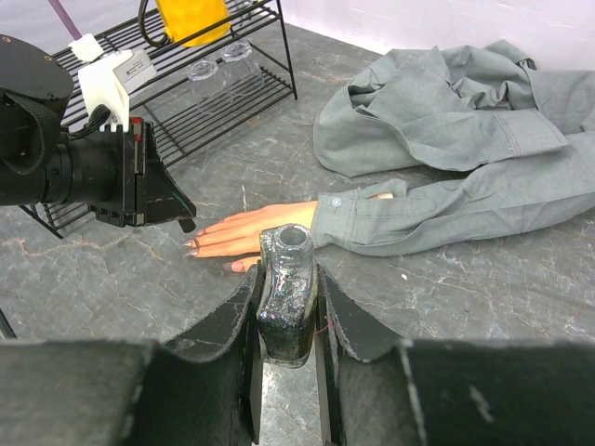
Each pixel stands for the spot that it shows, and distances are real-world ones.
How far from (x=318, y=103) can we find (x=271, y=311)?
0.556 m

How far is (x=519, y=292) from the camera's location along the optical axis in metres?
0.382

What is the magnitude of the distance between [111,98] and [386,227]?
0.296m

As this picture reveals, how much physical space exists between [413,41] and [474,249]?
408 mm

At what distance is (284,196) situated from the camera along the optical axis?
1.642ft

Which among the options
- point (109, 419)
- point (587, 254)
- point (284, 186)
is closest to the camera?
point (109, 419)

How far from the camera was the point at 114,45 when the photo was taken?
1.836 feet

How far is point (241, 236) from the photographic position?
44.3 cm

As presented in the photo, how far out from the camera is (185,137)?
595 mm

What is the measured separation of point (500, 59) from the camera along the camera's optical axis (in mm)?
501

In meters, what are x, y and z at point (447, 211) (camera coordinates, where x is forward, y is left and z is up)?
(0.406, -0.170, 0.014)

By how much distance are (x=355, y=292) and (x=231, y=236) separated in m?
0.162

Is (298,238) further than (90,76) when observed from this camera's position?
No

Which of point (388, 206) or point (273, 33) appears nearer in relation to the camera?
point (388, 206)

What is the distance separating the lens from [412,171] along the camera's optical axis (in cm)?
48.6

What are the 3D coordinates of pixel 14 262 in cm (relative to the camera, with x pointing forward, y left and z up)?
(50.1, 39.2, -5.4)

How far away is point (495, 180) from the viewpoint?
0.411 meters
